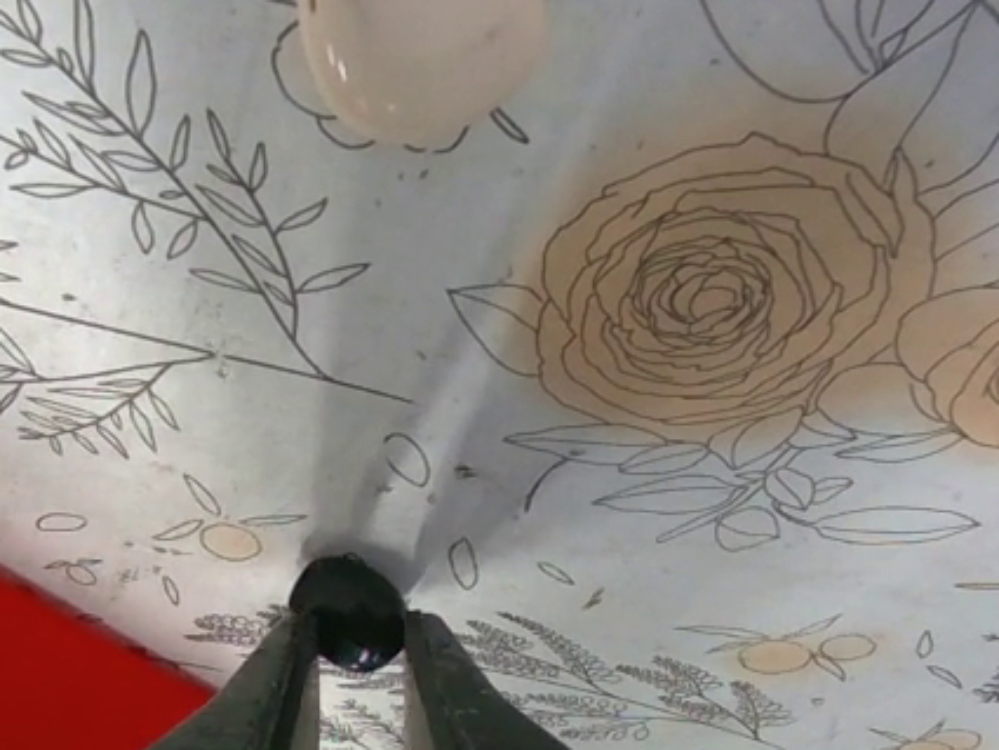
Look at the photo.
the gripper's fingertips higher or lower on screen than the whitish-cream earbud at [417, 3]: lower
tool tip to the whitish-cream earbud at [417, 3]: 0.09 metres
